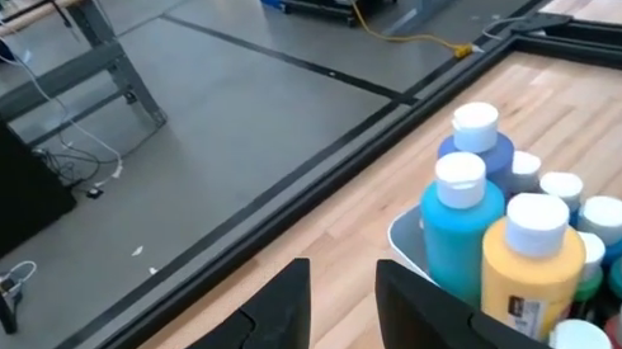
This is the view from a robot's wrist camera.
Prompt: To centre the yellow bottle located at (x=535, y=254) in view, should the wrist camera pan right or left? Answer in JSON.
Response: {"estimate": "right"}

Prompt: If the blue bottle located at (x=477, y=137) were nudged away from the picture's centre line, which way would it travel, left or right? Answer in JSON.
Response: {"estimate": "right"}

